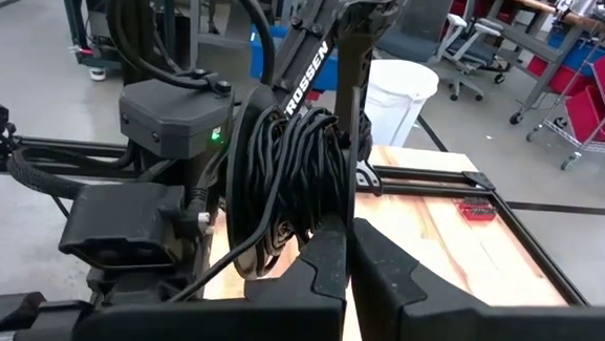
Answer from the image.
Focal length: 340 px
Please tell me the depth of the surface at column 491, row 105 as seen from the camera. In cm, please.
~349.9cm
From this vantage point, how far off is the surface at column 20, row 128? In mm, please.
~1834mm
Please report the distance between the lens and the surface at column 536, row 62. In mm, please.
~3228mm
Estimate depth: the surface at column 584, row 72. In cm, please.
~273.1cm
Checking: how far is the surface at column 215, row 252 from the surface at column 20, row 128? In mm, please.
~1919mm
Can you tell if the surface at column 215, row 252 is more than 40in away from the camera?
no
